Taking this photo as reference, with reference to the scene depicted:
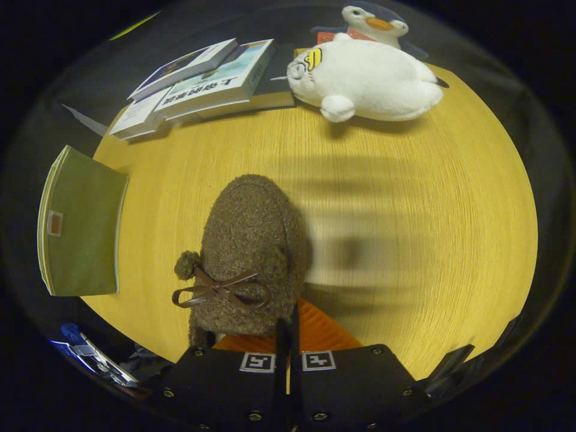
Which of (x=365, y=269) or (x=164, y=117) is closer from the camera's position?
(x=365, y=269)

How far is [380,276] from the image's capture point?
0.178m

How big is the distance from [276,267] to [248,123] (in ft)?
0.851

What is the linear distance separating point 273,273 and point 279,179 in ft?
0.500

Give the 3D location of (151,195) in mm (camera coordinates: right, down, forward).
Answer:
(-230, -42, 275)

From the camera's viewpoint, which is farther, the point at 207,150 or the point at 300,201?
the point at 207,150

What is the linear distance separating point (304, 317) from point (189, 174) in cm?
26.5

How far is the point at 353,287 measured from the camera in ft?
0.594

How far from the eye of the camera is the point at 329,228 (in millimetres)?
203

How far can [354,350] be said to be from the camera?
6.2 centimetres

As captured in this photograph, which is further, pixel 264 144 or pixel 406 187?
pixel 264 144

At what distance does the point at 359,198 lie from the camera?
0.205m

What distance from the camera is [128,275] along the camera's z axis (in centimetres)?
25.1

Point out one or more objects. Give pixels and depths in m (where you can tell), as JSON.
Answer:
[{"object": "flat olive-green book", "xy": [79, 231]}, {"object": "thin brown ribbon bow", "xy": [220, 291], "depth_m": 0.101}, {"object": "plump white plush seal toy", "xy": [367, 81]}, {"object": "orange beak", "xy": [376, 24]}, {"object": "small fuzzy pompom", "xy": [187, 264]}]

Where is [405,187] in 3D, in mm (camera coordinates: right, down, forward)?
(135, -39, 197)

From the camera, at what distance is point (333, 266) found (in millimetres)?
191

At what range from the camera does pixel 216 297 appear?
0.100 meters

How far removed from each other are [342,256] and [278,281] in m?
0.104
